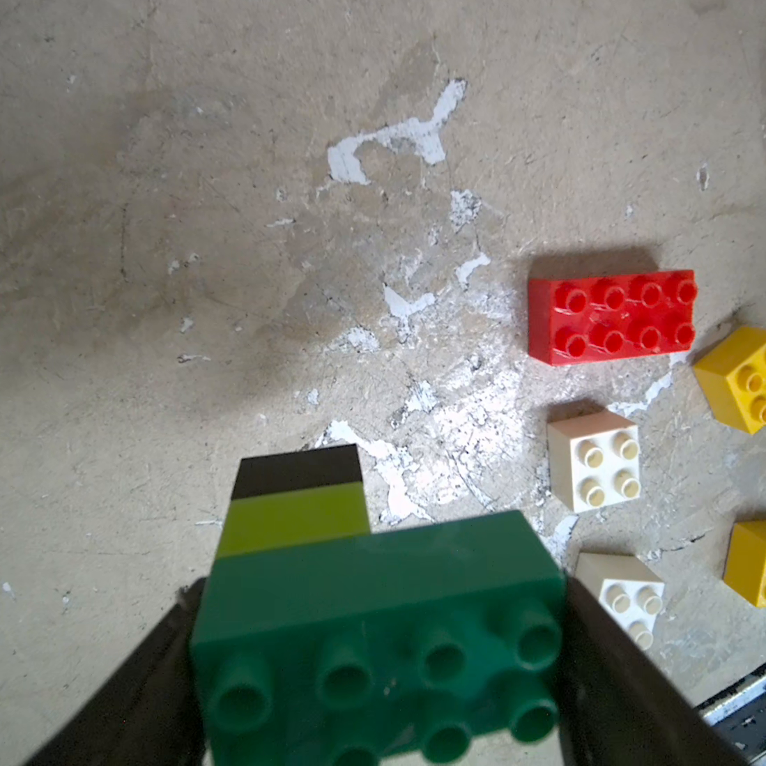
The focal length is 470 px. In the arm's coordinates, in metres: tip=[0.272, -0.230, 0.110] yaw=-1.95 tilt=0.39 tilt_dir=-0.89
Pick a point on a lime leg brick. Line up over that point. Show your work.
Lime leg brick: at (295, 530)
Where the gripper would land: (392, 605)
Error right in the image ~ -0.018 m
Error up in the image ~ 0.013 m
Image right, in the arm's axes = (cos(yaw), sin(yaw)) = (cos(-1.95), sin(-1.95)) = (-0.370, -0.929)
Image up, in the arm's axes = (-sin(yaw), cos(yaw)) = (0.929, -0.370)
Move = error right * image right + error up * image up = -0.018 * (-0.370, -0.929) + 0.013 * (0.929, -0.370) = (0.019, 0.012) m
New position = tip + move = (0.272, -0.230) + (0.019, 0.012) = (0.291, -0.218) m
Distance to move = sqrt(0.019**2 + 0.012**2) = 0.022 m
Lined up already (within 0.02 m)? 0.022 >= 0.02, so no
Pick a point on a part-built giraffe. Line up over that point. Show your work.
Part-built giraffe: at (352, 580)
Where the gripper would land: (392, 605)
Error right in the image ~ -0.008 m
Error up in the image ~ 0.013 m
Image right, in the arm's axes = (cos(yaw), sin(yaw)) = (cos(-1.95), sin(-1.95)) = (-0.370, -0.929)
Image up, in the arm's axes = (-sin(yaw), cos(yaw)) = (0.929, -0.370)
Move = error right * image right + error up * image up = -0.008 * (-0.370, -0.929) + 0.013 * (0.929, -0.370) = (0.015, 0.003) m
New position = tip + move = (0.272, -0.230) + (0.015, 0.003) = (0.287, -0.227) m
Distance to move = sqrt(0.015**2 + 0.003**2) = 0.015 m
Lined up already (within 0.02 m)? 0.015 < 0.02, so yes
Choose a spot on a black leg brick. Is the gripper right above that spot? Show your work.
Black leg brick: at (297, 475)
Where the gripper would land: (392, 605)
Error right in the image ~ -0.018 m
Error up in the image ~ 0.015 m
Image right, in the arm's axes = (cos(yaw), sin(yaw)) = (cos(-1.95), sin(-1.95)) = (-0.370, -0.929)
Image up, in the arm's axes = (-sin(yaw), cos(yaw)) = (0.929, -0.370)
Move = error right * image right + error up * image up = -0.018 * (-0.370, -0.929) + 0.015 * (0.929, -0.370) = (0.021, 0.011) m
New position = tip + move = (0.272, -0.230) + (0.021, 0.011) = (0.293, -0.219) m
Distance to move = sqrt(0.021**2 + 0.011**2) = 0.024 m
Lined up (within 0.02 m)? 0.024 >= 0.02, so no
